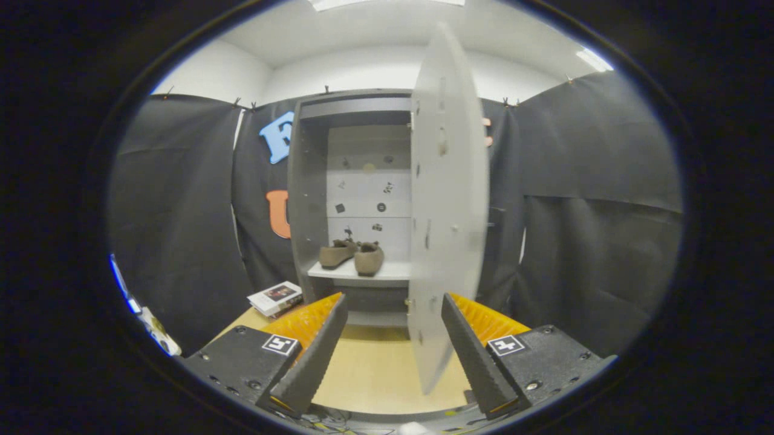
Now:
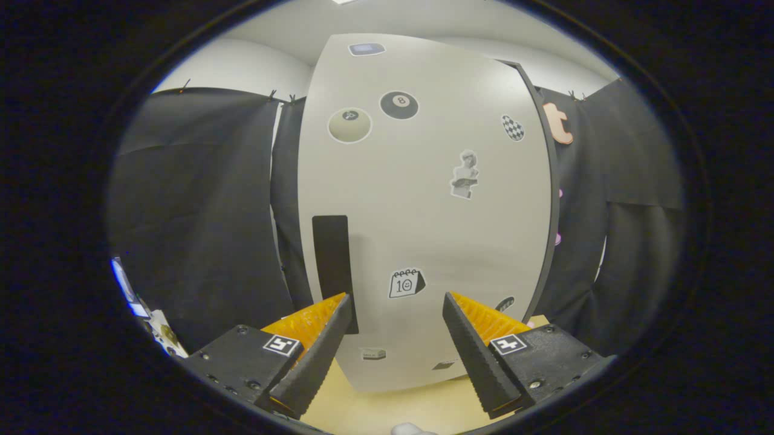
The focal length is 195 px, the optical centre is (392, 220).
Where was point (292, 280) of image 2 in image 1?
[252, 269]
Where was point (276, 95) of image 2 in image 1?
[239, 102]
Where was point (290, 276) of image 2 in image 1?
[249, 265]
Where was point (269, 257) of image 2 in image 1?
[232, 249]
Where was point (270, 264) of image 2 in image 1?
[232, 255]
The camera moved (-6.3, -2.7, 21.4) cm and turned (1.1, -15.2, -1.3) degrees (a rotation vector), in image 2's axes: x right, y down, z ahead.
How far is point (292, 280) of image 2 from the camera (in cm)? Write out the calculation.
In image 1: (252, 269)
Lens distortion: too large to triangulate
Depth ≈ 97.9 cm
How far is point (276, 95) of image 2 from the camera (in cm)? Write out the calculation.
In image 1: (239, 102)
Lens distortion: too large to triangulate
Depth ≈ 85.9 cm
